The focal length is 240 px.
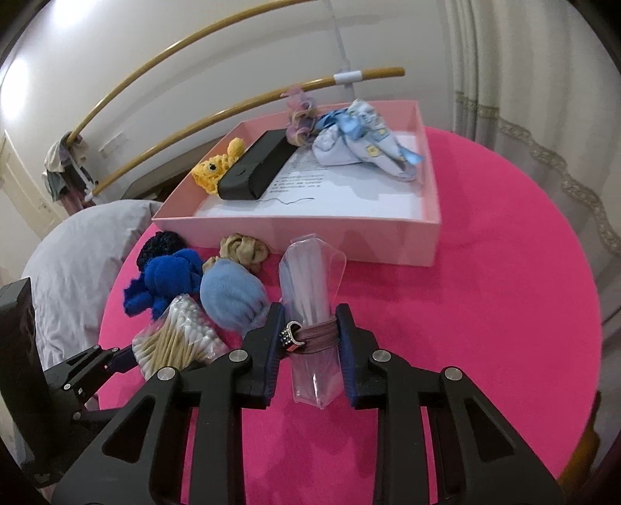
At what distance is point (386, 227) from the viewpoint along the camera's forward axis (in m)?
0.14

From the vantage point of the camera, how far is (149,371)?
0.384 ft

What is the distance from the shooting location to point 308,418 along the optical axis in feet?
0.40

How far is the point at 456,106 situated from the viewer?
42.57 inches

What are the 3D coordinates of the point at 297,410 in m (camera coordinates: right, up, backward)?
(-0.007, -0.098, -0.126)

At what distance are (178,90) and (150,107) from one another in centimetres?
24.0

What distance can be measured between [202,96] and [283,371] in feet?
5.07

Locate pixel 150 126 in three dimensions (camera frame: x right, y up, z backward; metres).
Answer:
(-1.075, 0.854, -1.196)

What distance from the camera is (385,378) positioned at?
2.69 inches

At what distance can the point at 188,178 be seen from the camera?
0.28 metres

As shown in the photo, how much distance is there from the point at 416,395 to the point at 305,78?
147.6 centimetres

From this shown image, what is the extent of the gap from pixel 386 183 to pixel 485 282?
5.35 inches

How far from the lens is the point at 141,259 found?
229 millimetres

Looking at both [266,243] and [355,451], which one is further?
[266,243]

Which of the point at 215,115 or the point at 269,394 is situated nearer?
the point at 269,394

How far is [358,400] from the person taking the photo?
6.5 centimetres

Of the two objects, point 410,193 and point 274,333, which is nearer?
point 274,333

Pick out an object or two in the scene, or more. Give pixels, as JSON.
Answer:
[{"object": "clear banded pouch", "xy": [311, 288]}]
